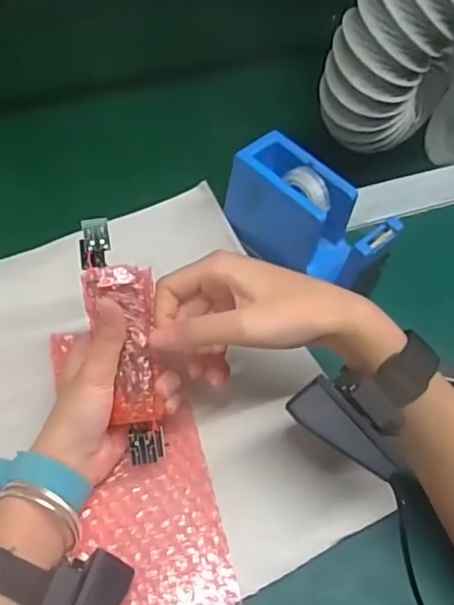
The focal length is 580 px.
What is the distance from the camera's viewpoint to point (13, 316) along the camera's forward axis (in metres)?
0.427

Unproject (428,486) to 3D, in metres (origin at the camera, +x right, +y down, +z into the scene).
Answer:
(0.122, 0.113, 0.348)

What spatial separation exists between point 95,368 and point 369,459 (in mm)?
165

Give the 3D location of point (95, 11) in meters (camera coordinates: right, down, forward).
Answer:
(-0.154, -0.330, 0.725)

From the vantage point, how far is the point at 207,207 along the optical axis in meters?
0.501

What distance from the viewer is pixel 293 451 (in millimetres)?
380

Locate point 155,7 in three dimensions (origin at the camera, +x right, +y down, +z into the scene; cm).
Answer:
(-8.8, -34.9, 76.2)

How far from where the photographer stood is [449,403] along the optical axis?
1.073 feet

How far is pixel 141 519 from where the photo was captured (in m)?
0.354

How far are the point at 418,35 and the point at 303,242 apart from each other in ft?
0.482

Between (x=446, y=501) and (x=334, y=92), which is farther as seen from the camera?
(x=334, y=92)

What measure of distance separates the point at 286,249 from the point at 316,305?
0.136 metres

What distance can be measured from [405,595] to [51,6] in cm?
69.0

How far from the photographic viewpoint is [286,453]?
0.378 m

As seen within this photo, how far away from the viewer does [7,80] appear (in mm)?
634

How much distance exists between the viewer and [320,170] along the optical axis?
450 mm

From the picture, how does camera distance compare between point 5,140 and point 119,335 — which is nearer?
point 119,335

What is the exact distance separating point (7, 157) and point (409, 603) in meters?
0.532

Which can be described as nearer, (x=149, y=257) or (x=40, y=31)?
(x=149, y=257)

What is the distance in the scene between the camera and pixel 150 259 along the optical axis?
1.593 feet

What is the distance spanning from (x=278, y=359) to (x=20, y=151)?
35.2cm

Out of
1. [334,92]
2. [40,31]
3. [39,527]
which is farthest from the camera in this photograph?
[40,31]

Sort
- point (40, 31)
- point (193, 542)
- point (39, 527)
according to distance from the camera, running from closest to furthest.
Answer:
point (39, 527) → point (193, 542) → point (40, 31)
